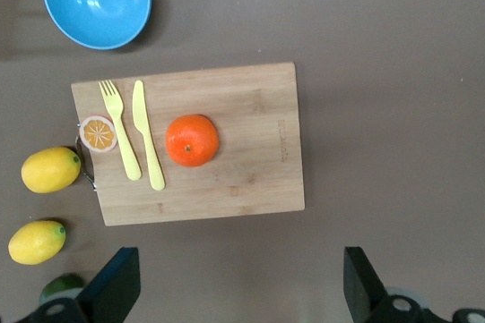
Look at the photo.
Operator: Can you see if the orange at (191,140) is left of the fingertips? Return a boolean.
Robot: True
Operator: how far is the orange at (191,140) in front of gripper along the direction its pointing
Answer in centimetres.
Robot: It's 31.0 cm.
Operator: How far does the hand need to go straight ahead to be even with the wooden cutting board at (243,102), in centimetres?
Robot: 35.9 cm more.
